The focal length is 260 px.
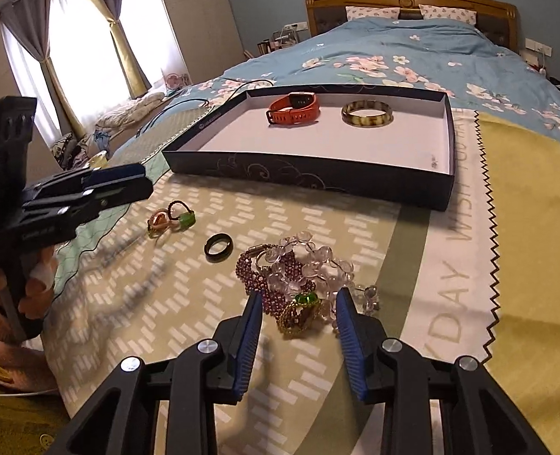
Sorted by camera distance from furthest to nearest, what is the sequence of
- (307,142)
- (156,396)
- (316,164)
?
(307,142)
(316,164)
(156,396)

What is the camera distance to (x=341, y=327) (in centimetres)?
10.4

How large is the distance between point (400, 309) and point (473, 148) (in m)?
0.196

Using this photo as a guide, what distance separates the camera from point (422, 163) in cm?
20.1

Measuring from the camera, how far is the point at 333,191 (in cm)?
20.3

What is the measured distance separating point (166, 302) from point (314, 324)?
105 millimetres

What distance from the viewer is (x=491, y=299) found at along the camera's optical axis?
106mm

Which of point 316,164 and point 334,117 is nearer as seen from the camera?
point 316,164

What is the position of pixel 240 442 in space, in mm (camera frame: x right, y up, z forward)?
(-21, -104, 94)

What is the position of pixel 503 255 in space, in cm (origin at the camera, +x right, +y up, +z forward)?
(14.3, -1.7, 12.1)

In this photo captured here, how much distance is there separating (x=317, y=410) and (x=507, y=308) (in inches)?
4.60

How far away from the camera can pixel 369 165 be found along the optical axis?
6.52 inches

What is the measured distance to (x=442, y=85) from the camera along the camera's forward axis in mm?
565

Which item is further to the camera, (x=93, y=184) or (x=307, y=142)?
(x=307, y=142)

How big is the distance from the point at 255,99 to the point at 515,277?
403 mm

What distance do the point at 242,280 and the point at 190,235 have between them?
72 millimetres

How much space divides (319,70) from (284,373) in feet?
2.364

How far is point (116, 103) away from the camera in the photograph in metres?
1.984

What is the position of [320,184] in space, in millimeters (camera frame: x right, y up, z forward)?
(32, 34, 203)

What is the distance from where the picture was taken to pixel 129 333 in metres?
0.153

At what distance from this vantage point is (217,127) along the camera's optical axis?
0.349 metres

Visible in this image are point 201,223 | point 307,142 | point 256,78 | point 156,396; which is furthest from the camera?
point 256,78

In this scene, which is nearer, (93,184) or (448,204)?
(448,204)
